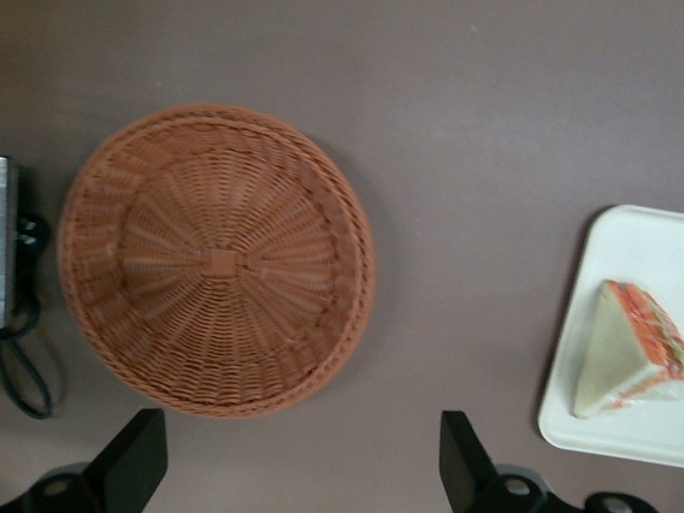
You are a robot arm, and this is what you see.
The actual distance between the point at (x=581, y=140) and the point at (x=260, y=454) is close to 0.47 m.
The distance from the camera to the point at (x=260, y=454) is 0.52 m.
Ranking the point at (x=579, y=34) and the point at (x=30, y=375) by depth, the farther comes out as the point at (x=30, y=375).
